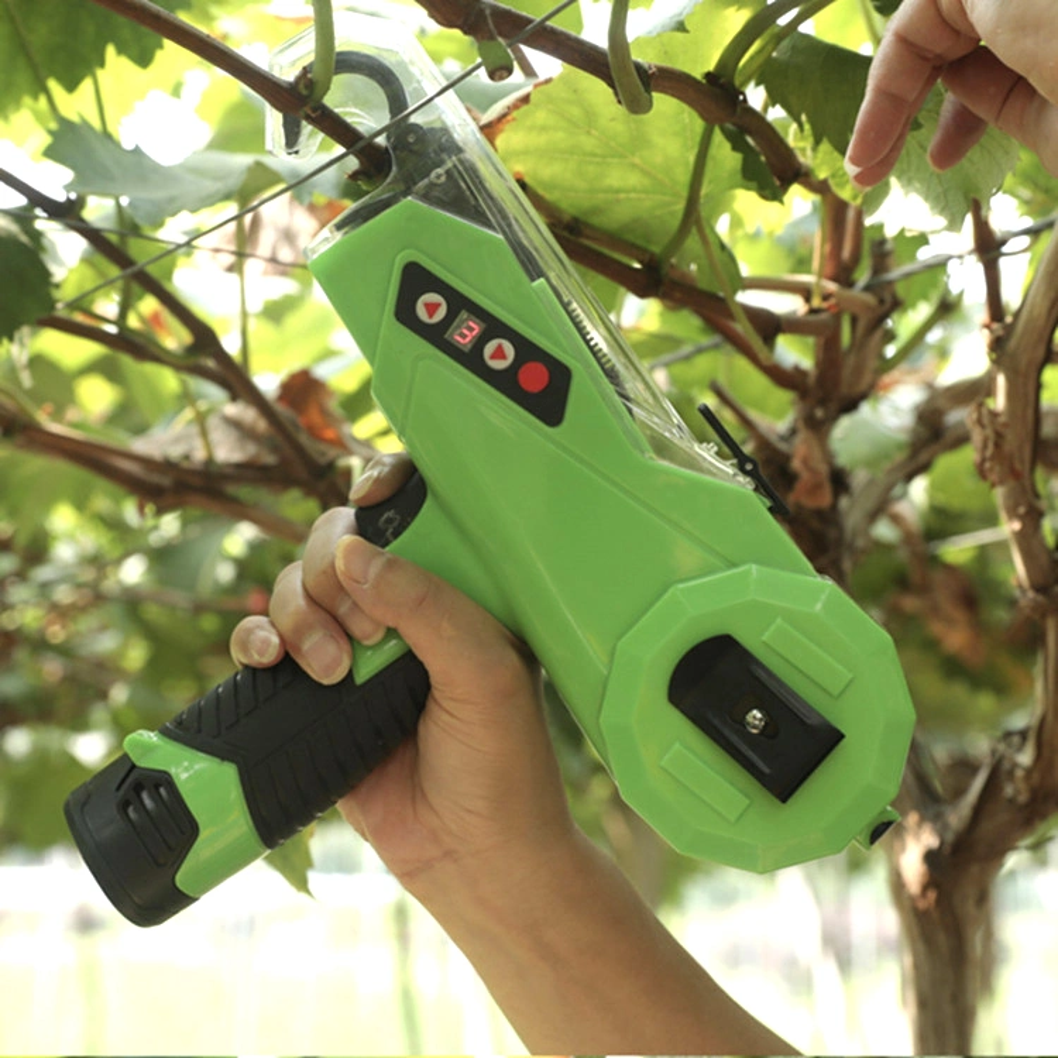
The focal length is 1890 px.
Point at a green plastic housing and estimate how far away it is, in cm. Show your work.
Location: (607, 521)
Edge pixels: (367, 20), (832, 852)
Size in the image = sqrt((832 - 367)^2 + (852 - 20)^2) = 953 px
Physical size: about 28.1 cm
Depth = focal length * physical size / size in the image = 1890 * 28.1 / 953 = 55.7 cm
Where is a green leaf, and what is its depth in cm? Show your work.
Location: (162, 179)
Edge pixels: (47, 157), (337, 177)
Size in the image = sqrt((337 - 47)^2 + (177 - 157)^2) = 291 px
Physical size: about 10.4 cm
Depth = focal length * physical size / size in the image = 1890 * 10.4 / 291 = 67.5 cm
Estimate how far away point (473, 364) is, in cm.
55.7
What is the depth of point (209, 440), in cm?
84.8
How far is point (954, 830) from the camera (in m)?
0.841
